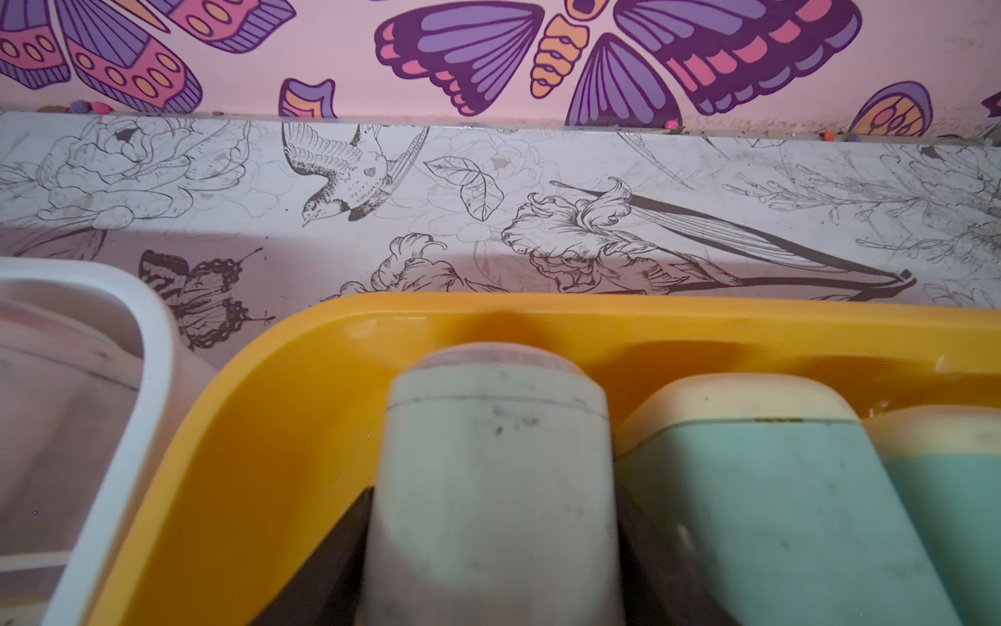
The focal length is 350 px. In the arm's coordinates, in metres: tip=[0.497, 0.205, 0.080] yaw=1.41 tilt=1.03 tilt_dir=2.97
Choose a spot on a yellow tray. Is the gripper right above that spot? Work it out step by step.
Yellow tray: pixel (272, 455)
Spot straight below the gripper: (489, 522)
Gap right in the image: about -0.076 m
Gap up in the image: about 0.016 m
Image right, in the arm's axes = (cos(yaw), sin(yaw)) = (cos(1.41), sin(1.41)) = (0.160, 0.987)
Image up, in the arm's axes = (-sin(yaw), cos(yaw)) = (-0.987, 0.160)
Move = gap right * image right + gap up * image up = -0.076 * (0.160, 0.987) + 0.016 * (-0.987, 0.160) = (-0.028, -0.072) m
Target = tip + move = (0.497, 0.205) + (-0.028, -0.072) = (0.469, 0.133) m
Length of the move = sqrt((-0.028)^2 + (-0.072)^2) = 0.077 m
Lined up (within 0.02 m)? 0.077 >= 0.02, so no
